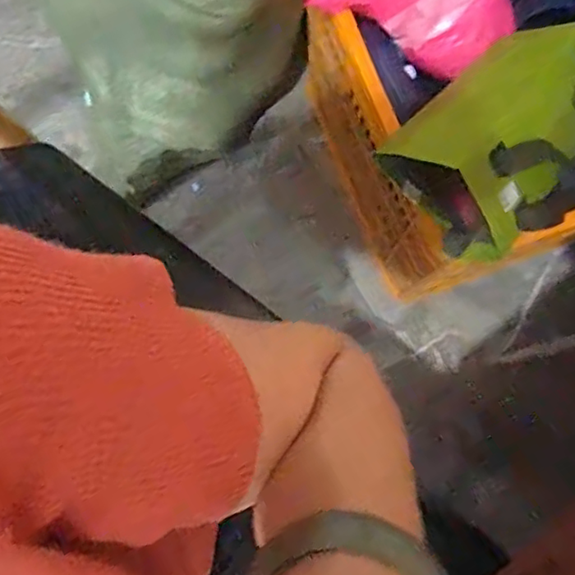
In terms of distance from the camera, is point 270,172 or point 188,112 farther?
point 270,172

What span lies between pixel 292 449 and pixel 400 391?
783mm

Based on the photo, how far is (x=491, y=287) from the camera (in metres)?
0.980

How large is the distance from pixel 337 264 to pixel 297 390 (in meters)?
0.784

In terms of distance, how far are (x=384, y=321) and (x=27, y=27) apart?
2.818ft

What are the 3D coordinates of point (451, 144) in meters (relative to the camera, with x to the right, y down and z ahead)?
(0.150, -0.130, 0.528)

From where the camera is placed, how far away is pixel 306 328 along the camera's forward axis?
282 mm

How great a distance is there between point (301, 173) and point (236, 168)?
0.387 feet

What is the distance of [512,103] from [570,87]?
9.6 centimetres

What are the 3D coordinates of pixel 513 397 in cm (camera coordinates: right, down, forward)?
(35.0, 17.0, 90.7)

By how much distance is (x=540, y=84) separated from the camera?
0.551 meters

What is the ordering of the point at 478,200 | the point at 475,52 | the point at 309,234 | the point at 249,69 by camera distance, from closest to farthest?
the point at 478,200 < the point at 475,52 < the point at 249,69 < the point at 309,234

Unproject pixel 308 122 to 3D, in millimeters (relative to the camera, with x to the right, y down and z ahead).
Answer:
(39, -296, 1047)

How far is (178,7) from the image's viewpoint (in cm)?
70.3

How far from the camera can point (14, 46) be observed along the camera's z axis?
43.18 inches

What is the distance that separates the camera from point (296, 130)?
1053mm

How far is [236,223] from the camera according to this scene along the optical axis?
1043 mm

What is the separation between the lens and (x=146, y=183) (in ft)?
3.332

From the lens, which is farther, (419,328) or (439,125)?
(419,328)

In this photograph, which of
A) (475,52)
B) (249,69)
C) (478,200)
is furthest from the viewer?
(249,69)

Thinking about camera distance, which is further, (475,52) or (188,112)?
(188,112)

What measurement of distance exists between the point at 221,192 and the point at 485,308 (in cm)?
49.6

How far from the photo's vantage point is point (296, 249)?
1.026 meters
